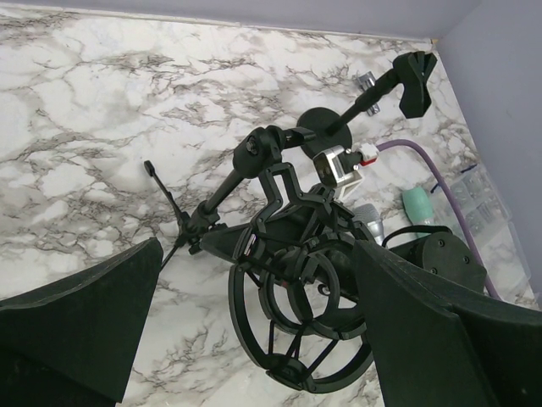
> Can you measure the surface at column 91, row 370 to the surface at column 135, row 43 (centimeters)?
52.7 centimeters.
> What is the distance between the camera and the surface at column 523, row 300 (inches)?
27.8 inches.
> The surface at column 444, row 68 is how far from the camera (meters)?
0.838 meters.
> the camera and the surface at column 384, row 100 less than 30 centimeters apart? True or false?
False.
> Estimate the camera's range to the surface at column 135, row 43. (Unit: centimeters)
49.8 centimeters.
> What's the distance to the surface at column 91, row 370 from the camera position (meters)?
0.091 meters.
